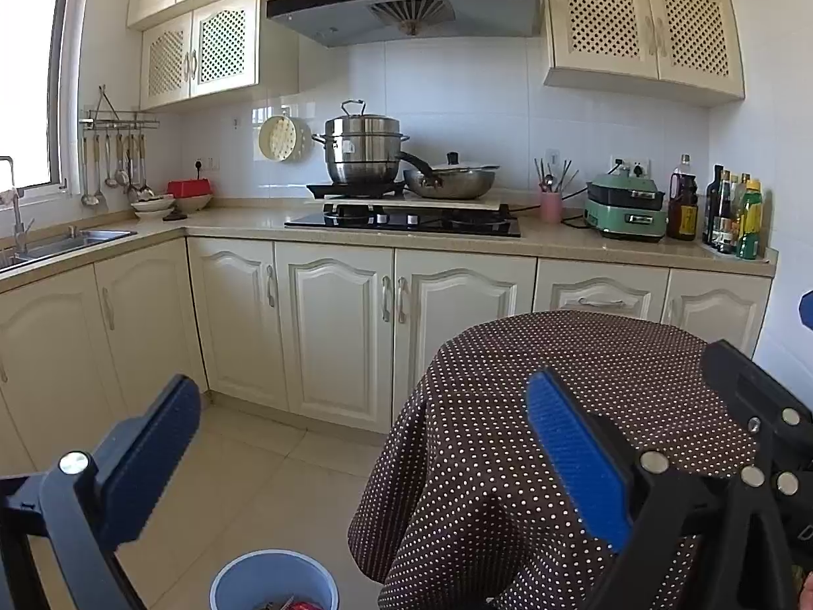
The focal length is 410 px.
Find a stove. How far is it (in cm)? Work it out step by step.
Pixel: (349, 212)
Edge pixels: (322, 209), (515, 218)
Size in the image = sqrt((515 - 322)**2 + (218 - 209)**2) = 193 px
Actual size ~ 69.0 cm
Distance from the camera = focal length * actual size / size in the image = 410 * 69.0 / 193 = 146.6 cm
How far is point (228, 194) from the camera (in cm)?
200.5
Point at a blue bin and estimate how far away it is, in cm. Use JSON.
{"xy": [257, 579], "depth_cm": 65.1}
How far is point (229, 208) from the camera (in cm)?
196.9
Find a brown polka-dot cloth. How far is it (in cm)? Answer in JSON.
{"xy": [463, 513], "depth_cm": 36.1}
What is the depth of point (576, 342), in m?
0.620
